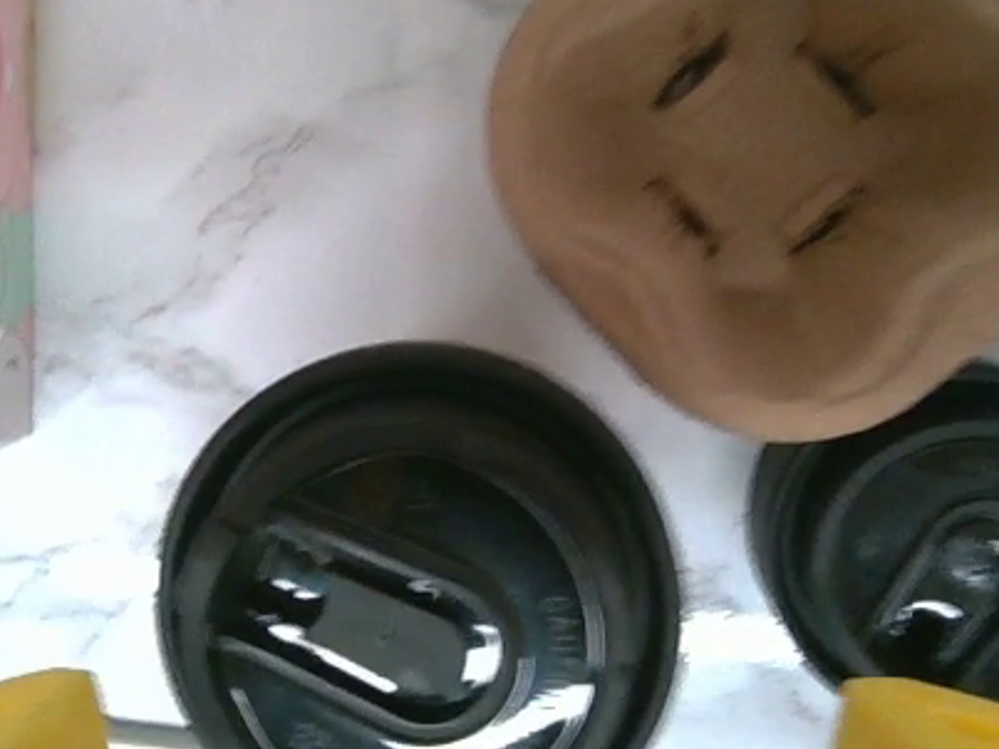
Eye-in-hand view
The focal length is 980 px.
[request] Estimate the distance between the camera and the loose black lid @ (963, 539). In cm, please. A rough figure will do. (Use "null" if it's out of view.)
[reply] About 22cm.
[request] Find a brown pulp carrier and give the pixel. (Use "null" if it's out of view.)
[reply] (814, 217)
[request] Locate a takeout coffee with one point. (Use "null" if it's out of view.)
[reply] (417, 601)
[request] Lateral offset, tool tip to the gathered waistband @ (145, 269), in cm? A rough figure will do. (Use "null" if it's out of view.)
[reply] null
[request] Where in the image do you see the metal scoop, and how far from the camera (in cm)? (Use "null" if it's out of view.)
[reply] null
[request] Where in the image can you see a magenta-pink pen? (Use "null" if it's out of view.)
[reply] null
